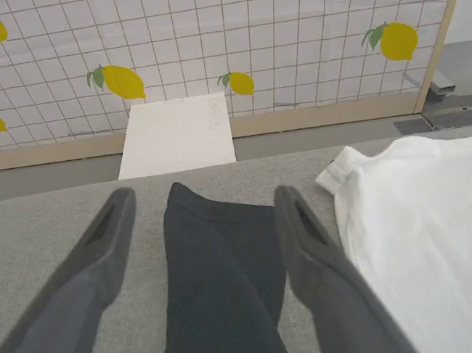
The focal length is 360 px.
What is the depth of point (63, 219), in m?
0.319
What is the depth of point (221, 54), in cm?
75.8
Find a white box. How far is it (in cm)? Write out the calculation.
Position in the image: (178, 134)
Edge pixels: (124, 143), (230, 127)
Span in the image = sqrt((230 - 124)^2 + (143 - 127)^2) = 107 px
Real span: about 22.5 cm
Distance = focal length * real span / span in the image = 360 * 22.5 / 107 = 75.7 cm
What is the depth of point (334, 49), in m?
0.759
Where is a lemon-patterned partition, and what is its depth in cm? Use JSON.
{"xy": [165, 18], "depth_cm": 70.1}
